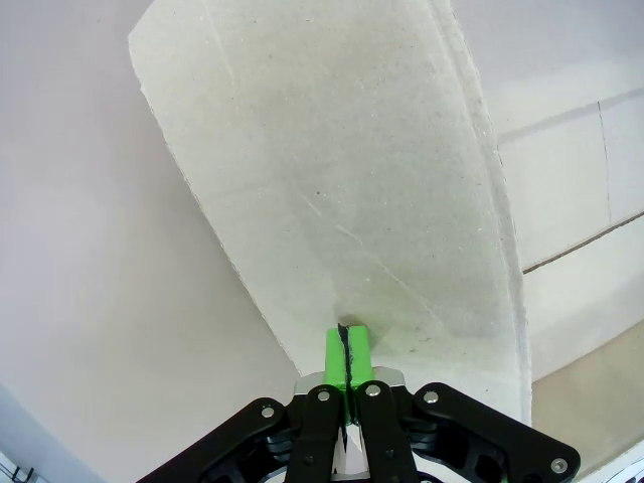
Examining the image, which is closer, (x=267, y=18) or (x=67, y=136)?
(x=267, y=18)

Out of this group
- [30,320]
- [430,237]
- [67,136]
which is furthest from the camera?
[30,320]

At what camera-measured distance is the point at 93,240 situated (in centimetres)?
20.7

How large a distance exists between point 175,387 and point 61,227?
0.494 ft

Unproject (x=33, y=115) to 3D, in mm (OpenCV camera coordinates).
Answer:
(-182, -83, 170)

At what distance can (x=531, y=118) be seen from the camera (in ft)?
0.573

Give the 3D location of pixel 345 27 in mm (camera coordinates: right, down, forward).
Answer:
(7, -61, 89)

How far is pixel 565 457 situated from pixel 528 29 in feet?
0.660

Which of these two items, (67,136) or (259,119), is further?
(67,136)

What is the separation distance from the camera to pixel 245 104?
0.114m

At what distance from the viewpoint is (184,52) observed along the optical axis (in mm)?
113

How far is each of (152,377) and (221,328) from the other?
87mm

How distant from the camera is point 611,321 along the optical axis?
0.785 feet

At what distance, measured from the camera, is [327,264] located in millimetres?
135

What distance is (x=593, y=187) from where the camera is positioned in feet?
0.628

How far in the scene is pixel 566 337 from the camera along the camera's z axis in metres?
0.243

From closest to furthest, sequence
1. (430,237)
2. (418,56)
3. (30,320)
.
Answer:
1. (418,56)
2. (430,237)
3. (30,320)

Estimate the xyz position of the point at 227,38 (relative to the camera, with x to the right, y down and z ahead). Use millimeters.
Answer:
(-30, -68, 104)

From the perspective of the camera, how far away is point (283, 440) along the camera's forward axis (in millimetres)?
94

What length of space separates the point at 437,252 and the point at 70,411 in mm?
382

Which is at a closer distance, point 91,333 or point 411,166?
point 411,166

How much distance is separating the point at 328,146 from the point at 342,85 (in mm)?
20
